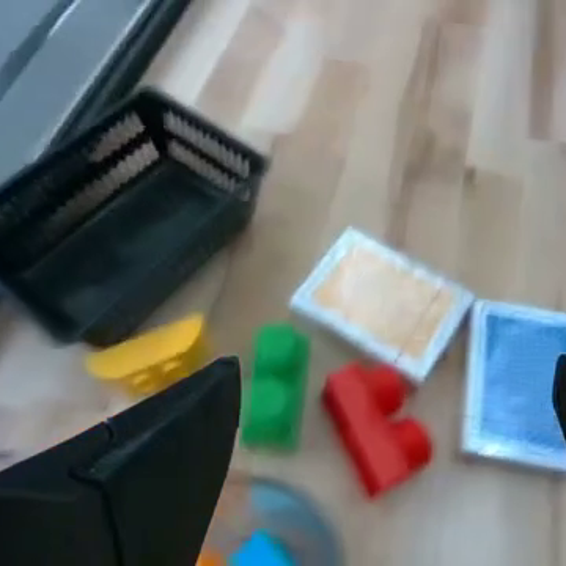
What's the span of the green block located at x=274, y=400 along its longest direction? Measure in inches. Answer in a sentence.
I'd guess 2.5 inches.

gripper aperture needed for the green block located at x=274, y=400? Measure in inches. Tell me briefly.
1.1 inches wide.

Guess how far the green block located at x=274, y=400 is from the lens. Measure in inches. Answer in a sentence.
The green block located at x=274, y=400 sits about 10.0 inches away.

